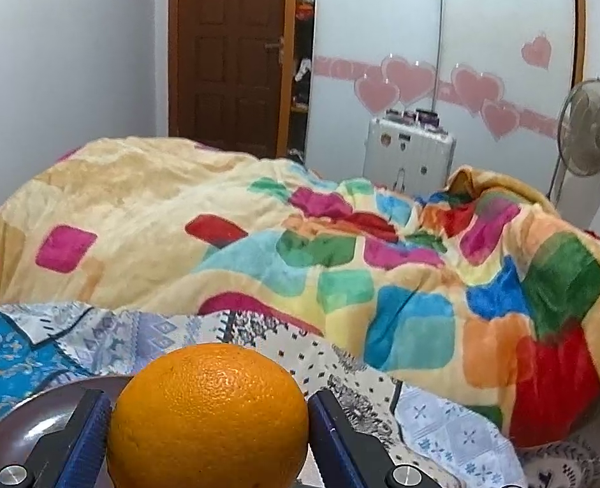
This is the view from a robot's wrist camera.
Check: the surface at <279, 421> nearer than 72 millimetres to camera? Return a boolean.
False

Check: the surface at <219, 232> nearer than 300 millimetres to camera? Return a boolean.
False

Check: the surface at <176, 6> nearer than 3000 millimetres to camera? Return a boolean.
True

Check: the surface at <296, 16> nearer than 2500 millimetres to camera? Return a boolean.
True

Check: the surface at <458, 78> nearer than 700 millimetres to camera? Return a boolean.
False

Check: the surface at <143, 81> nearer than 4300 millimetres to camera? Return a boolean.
True

